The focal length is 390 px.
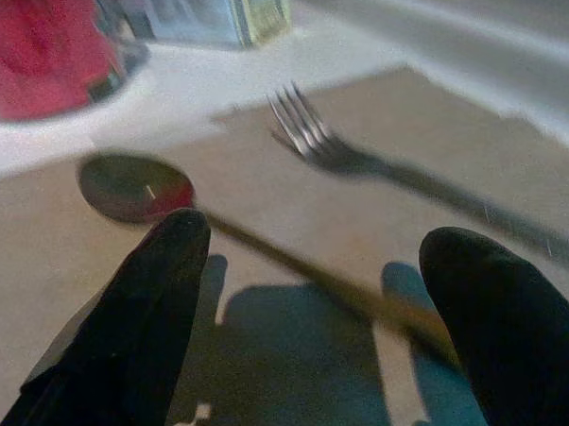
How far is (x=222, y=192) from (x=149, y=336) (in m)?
0.118

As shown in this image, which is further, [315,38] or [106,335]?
[315,38]

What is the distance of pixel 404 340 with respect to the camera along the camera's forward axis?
119 millimetres

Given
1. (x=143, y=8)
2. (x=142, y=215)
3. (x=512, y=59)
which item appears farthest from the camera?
(x=143, y=8)

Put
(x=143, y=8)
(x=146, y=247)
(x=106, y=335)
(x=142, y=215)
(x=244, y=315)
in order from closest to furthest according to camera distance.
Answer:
(x=106, y=335) < (x=146, y=247) < (x=244, y=315) < (x=142, y=215) < (x=143, y=8)

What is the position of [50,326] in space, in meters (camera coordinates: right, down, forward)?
(-0.081, 0.039, 0.134)

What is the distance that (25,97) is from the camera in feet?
0.778

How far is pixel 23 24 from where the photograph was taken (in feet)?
0.706

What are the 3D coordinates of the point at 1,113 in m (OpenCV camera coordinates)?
(-0.175, -0.062, 0.239)

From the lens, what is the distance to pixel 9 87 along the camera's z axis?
0.231 meters

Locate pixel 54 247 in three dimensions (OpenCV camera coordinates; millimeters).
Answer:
(-97, 15, 163)

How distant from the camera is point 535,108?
200mm

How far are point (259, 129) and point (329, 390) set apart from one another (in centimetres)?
14.9

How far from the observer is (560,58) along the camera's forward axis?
19.0 centimetres

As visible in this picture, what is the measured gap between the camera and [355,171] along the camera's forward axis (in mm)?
183

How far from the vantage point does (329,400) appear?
0.108 metres

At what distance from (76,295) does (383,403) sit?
0.371 feet

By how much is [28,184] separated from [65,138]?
5.0 centimetres

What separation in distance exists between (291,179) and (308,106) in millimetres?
75

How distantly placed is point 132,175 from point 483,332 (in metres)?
0.166

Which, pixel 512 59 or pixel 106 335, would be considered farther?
pixel 512 59

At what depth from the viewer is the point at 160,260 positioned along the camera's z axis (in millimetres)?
78
